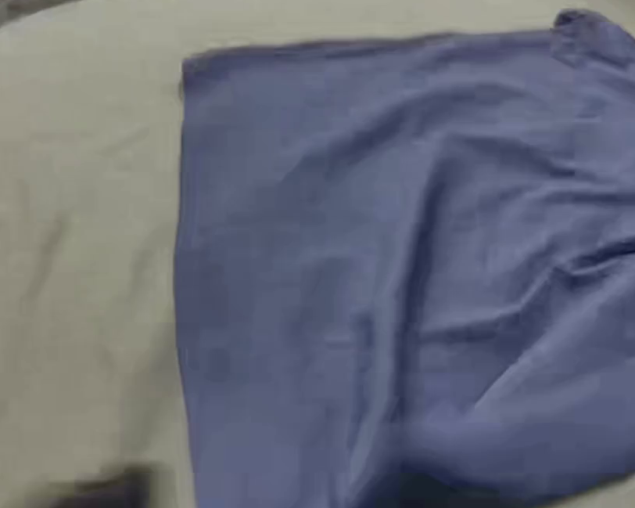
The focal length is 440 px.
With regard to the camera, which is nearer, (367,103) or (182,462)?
(182,462)

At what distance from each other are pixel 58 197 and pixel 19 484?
0.218 meters

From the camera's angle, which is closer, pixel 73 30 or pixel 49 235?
pixel 49 235

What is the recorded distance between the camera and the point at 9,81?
51.8cm

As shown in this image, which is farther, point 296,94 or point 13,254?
point 296,94

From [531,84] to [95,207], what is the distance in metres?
0.404

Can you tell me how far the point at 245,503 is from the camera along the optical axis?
0.156 meters

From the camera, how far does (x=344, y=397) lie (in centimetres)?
18.7

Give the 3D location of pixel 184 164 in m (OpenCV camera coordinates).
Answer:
(-0.097, -0.066, 0.311)

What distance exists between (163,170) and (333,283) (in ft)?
0.546

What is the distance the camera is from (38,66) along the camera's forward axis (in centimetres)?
53.8

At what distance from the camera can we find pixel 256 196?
0.915 ft

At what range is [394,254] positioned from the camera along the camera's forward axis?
23.9 centimetres

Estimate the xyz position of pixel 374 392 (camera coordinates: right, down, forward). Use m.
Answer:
(0.025, 0.060, 0.186)

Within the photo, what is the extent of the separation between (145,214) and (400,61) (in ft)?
0.965

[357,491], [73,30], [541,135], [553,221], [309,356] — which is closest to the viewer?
[357,491]

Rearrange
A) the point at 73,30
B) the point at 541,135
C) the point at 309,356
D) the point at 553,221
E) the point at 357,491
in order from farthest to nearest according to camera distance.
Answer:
the point at 73,30 → the point at 541,135 → the point at 553,221 → the point at 309,356 → the point at 357,491

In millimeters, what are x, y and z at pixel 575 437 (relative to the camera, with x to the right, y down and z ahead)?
(117, 79, 167)

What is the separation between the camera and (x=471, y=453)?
166 millimetres

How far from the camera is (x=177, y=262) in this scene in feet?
0.808

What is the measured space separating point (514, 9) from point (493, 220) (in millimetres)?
553

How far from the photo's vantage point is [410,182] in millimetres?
280

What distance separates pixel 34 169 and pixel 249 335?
27.1 centimetres
